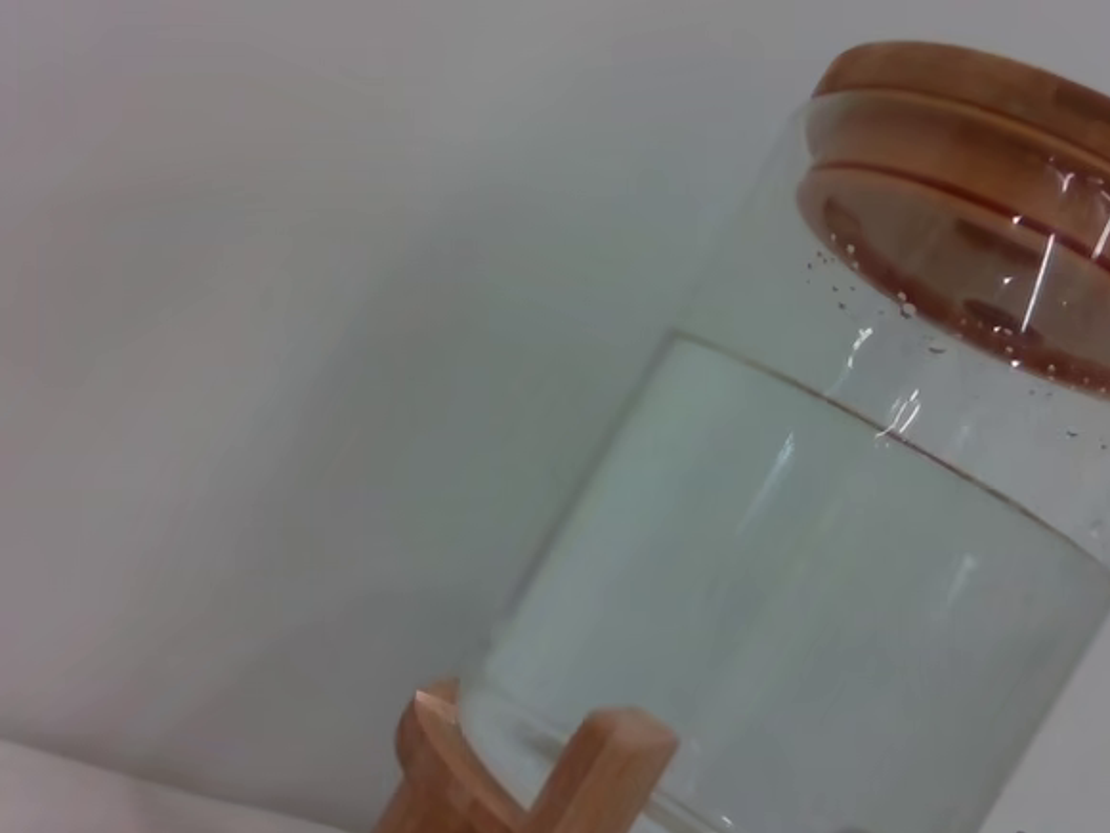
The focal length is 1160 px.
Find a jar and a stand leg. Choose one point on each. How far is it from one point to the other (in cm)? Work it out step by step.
Jar: pixel (919, 421), depth ≈ 28.3 cm
Stand leg: pixel (608, 768), depth ≈ 24.8 cm
Offset across the image ≈ 10.7 cm
Depth offset = 28.3 - 24.8 = 3.5 cm
Straight-line distance = √(offset across the image² + depth offset²) = √(10.7² + 3.5²) = 11.3 cm
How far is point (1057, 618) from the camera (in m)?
0.291
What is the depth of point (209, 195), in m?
0.401
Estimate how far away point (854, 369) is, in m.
0.288
